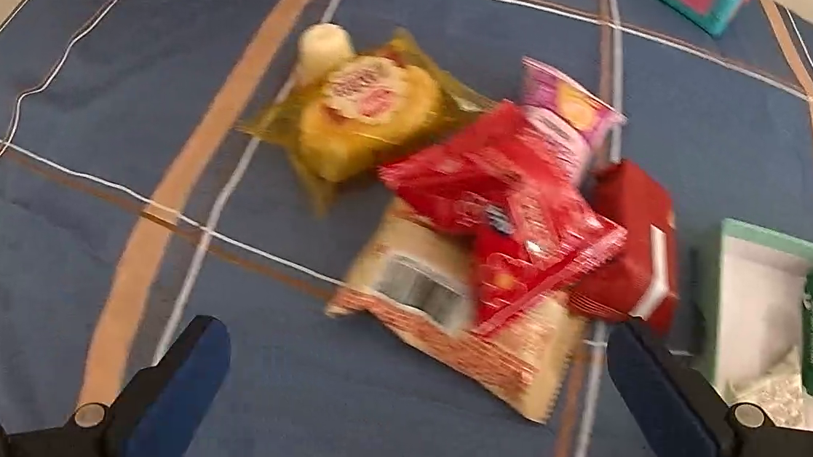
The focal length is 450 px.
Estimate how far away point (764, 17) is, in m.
0.329
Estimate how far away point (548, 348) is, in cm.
17.0
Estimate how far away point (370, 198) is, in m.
0.223
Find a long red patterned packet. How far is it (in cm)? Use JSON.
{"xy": [496, 183], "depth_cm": 15.5}
